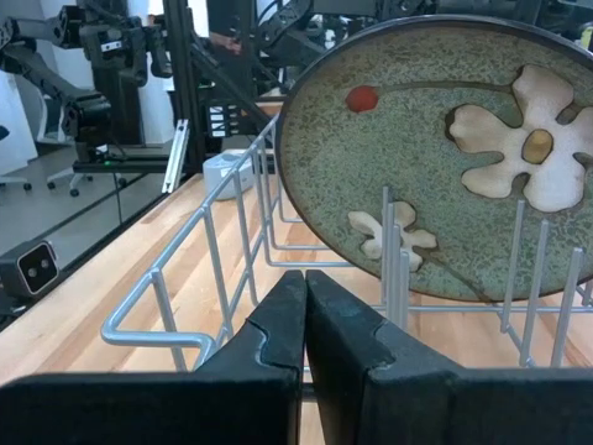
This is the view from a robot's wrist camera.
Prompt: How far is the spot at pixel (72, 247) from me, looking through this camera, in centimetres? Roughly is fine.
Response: 245

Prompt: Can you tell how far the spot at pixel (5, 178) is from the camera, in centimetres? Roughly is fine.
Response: 349

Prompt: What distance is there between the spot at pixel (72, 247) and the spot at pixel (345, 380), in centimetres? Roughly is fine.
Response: 277

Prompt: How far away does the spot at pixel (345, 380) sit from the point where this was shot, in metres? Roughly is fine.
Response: 0.07

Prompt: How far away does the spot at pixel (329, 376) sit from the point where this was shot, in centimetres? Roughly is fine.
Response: 8

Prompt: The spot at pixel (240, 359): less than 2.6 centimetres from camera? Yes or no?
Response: No.

